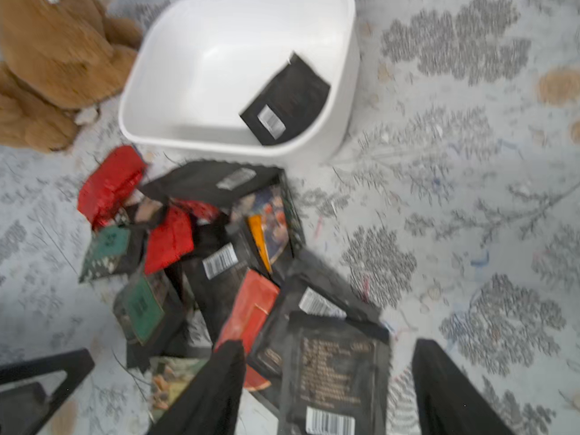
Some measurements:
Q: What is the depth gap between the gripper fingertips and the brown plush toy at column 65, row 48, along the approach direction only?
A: 0.316 meters
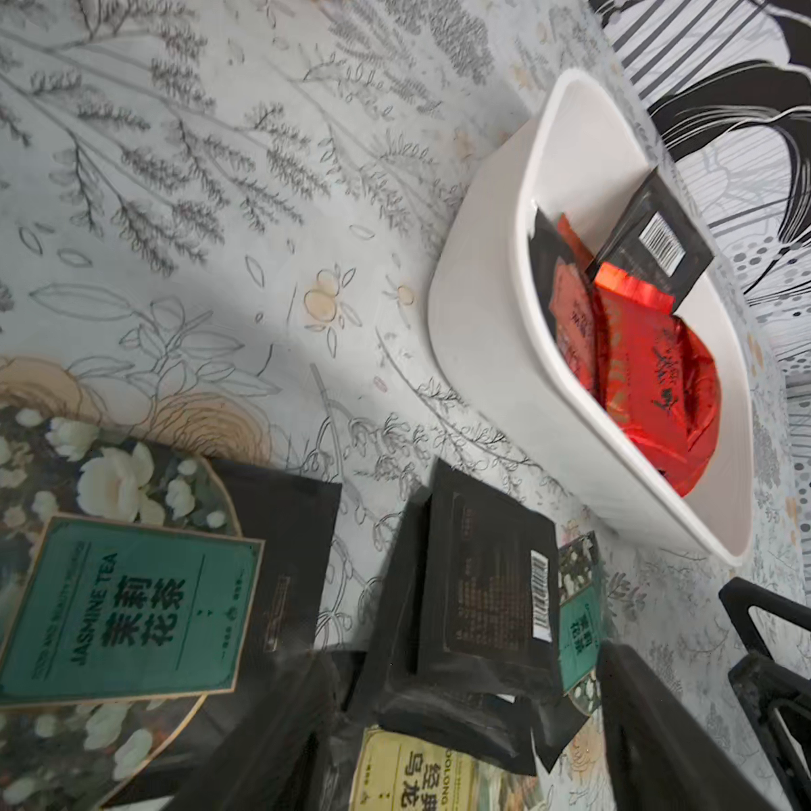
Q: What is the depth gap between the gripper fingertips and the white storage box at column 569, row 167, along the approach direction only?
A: 0.218 meters
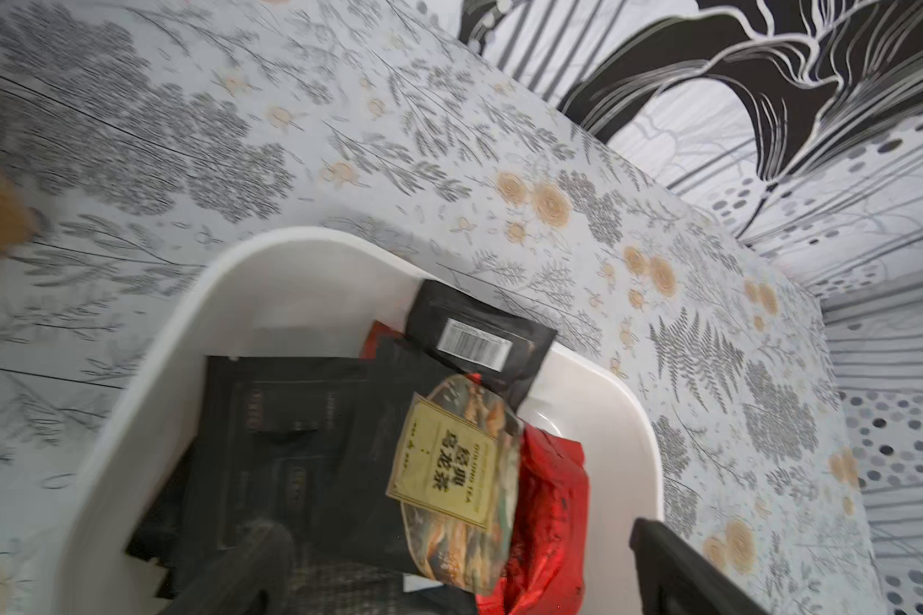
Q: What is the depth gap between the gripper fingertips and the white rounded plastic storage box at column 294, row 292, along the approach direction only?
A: 0.105 meters
